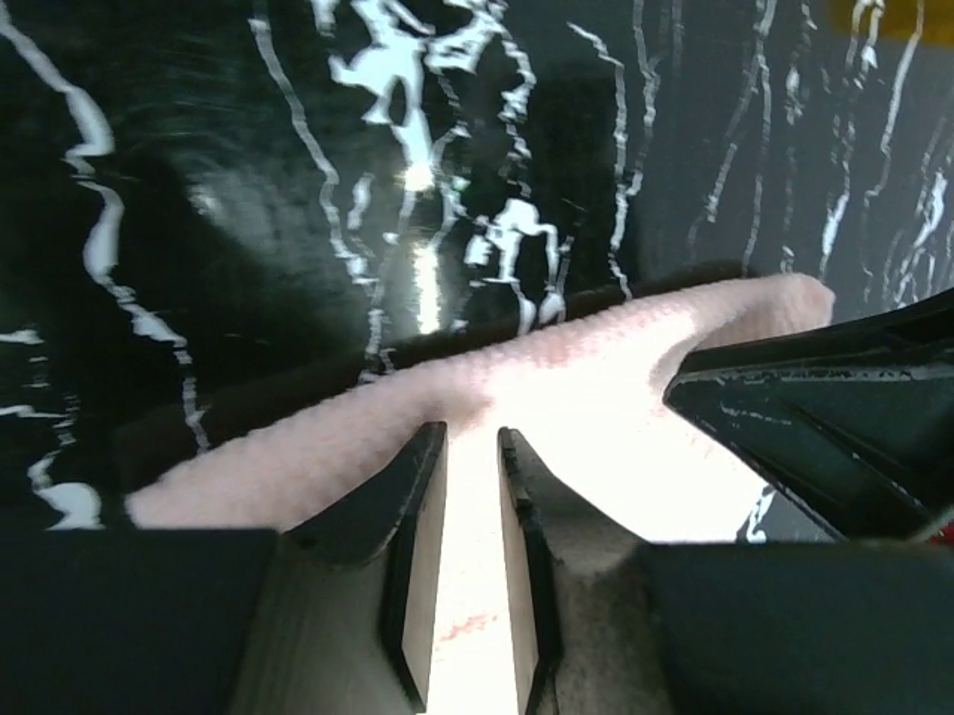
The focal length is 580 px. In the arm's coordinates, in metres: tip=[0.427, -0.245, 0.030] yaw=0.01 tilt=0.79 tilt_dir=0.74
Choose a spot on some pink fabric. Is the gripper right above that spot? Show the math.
Pink fabric: pixel (577, 383)
Going straight down, the gripper lands at: (460, 431)
Error right in the image ≈ 0.042 m
Error up in the image ≈ 0.004 m
Image right, in the arm's axes = (cos(yaw), sin(yaw)) = (cos(0.01), sin(0.01)) = (1.000, 0.010)
Image up, in the arm's axes = (-sin(yaw), cos(yaw)) = (-0.010, 1.000)
Move = error right * image right + error up * image up = 0.042 * (1.000, 0.010) + 0.004 * (-0.010, 1.000) = (0.042, 0.004) m
New position = tip + move = (0.427, -0.245) + (0.042, 0.004) = (0.469, -0.241) m
Length of the move = sqrt(0.042^2 + 0.004^2) = 0.042 m
Lined up (within 0.02 m)? 0.042 >= 0.02, so no
